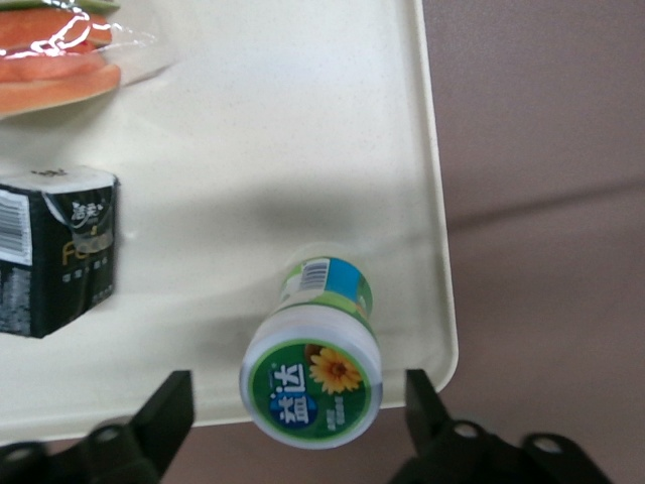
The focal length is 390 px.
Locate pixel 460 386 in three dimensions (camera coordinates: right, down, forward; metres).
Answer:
(0.081, 0.088, 0.235)

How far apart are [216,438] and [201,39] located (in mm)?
243

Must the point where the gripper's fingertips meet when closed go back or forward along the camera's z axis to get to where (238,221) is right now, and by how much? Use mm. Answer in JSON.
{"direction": "forward", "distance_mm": 58}

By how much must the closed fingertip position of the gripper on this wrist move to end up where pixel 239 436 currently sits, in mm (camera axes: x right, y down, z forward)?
(-49, 77, 105)

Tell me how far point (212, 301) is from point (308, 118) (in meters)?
0.12

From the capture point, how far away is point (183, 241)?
0.717ft

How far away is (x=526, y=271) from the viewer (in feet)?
0.69

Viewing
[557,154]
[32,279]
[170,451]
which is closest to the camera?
[170,451]

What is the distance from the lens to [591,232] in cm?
20.2

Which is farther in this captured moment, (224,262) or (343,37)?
(224,262)

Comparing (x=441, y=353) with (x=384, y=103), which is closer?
(x=384, y=103)

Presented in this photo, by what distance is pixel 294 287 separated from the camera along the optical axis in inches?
7.34

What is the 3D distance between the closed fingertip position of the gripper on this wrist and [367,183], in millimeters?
101

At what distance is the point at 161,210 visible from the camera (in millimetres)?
214

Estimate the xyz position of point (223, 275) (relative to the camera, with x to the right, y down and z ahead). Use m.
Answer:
(-0.060, 0.019, 0.223)

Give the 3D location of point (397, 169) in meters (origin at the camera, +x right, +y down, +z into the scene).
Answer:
(0.036, -0.037, 0.198)

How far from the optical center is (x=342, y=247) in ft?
0.70

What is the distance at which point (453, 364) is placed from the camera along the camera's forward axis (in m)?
0.22

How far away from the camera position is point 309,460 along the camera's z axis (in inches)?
10.27

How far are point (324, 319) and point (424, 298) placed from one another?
0.09 m

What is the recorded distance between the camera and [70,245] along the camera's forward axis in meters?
0.18

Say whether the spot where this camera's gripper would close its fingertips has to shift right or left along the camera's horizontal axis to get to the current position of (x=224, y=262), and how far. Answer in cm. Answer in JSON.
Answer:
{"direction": "left", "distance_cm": 4.9}

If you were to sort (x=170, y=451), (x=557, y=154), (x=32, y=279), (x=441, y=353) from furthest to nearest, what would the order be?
(x=441, y=353)
(x=557, y=154)
(x=32, y=279)
(x=170, y=451)

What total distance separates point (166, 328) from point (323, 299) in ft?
0.41

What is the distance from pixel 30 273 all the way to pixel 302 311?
0.407 feet

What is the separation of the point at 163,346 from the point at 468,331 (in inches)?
7.24

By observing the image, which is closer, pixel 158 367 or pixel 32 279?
pixel 32 279
